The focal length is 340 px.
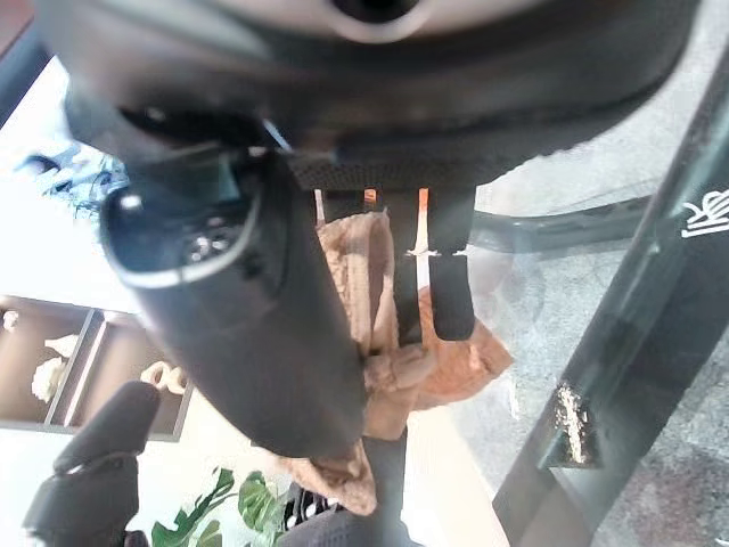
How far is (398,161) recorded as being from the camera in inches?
2.52

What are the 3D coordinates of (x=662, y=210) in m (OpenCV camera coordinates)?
(0.180, -0.043, 0.205)

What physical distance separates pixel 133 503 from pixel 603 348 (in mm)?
275

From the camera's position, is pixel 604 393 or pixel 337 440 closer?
pixel 337 440

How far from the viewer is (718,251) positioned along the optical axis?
17.8 centimetres

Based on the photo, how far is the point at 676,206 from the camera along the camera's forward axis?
0.20 metres

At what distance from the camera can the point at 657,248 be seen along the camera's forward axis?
206 millimetres

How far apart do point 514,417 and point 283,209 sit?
0.78 m

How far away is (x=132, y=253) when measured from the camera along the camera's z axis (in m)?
0.05

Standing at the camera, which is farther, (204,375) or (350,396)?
(350,396)

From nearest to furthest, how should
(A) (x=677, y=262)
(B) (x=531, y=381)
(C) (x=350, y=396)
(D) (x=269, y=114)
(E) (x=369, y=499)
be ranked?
(D) (x=269, y=114) → (C) (x=350, y=396) → (E) (x=369, y=499) → (A) (x=677, y=262) → (B) (x=531, y=381)

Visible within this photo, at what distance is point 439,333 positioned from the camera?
122 millimetres

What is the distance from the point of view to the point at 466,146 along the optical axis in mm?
59

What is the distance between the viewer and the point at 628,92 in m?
0.05

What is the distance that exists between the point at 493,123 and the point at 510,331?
2.501 ft

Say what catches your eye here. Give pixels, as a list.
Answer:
- cloth (388, 342)

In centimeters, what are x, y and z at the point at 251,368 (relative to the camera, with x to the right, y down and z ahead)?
(-2.1, 1.6, 6.3)

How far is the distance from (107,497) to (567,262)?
72.2cm
